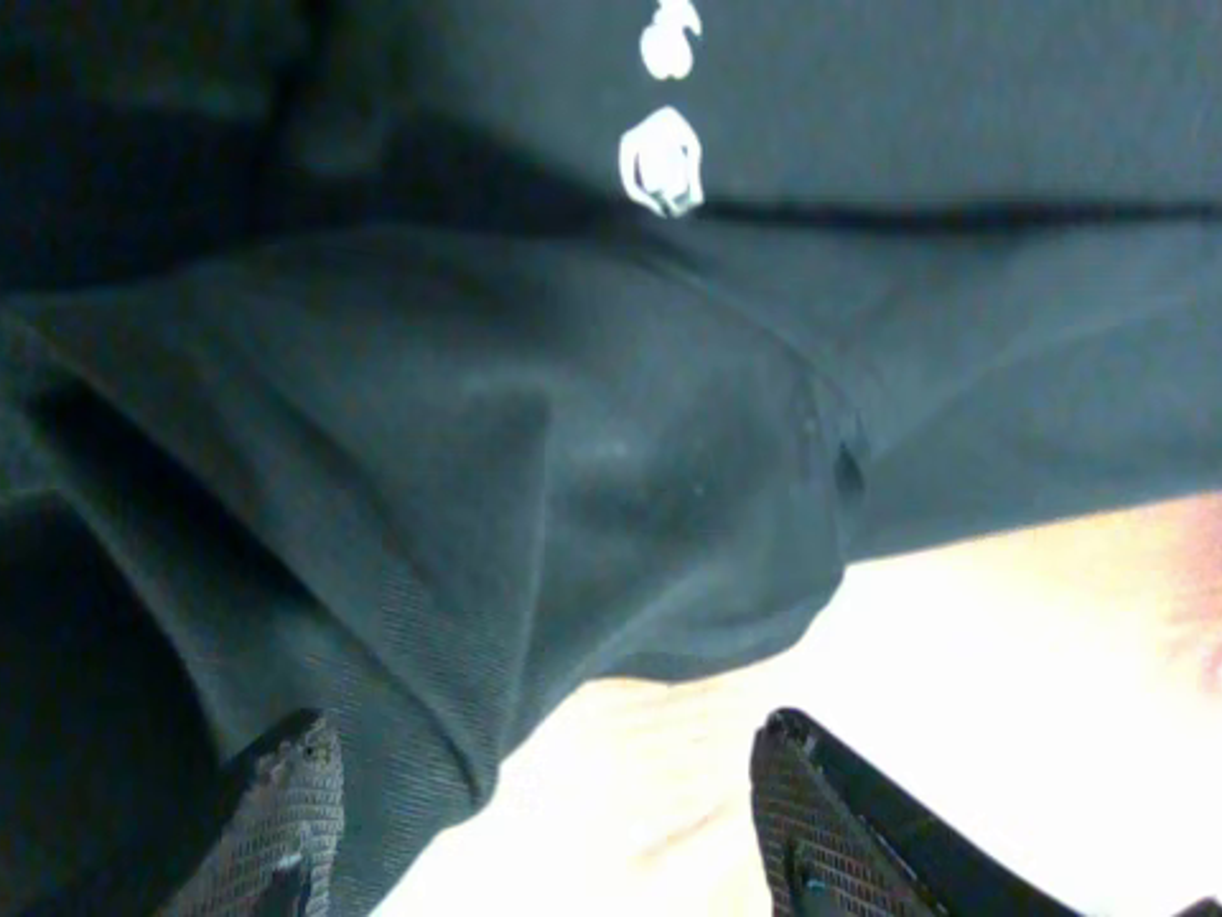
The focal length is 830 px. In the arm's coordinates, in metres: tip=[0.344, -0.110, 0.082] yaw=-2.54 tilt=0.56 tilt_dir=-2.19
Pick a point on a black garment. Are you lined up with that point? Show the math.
Black garment: at (456, 390)
Spot straight below the gripper: (322, 516)
Offset right in the image ≈ 0.020 m
Offset up in the image ≈ 0.030 m
Image right, in the arm's axes = (cos(yaw), sin(yaw)) = (cos(-2.54), sin(-2.54)) = (-0.824, -0.566)
Image up, in the arm's axes = (-sin(yaw), cos(yaw)) = (0.566, -0.824)
Move = offset right × image right + offset up × image up = 0.020 × (-0.824, -0.566) + 0.030 × (0.566, -0.824) = (0.001, -0.036) m
Goal = tip + move = (0.344, -0.110) + (0.001, -0.036) = (0.345, -0.146) m
Distance to move = √(0.001² + (-0.036)²) = 0.036 m
Lined up (within 0.02 m)? 0.036 ≥ 0.02, so no
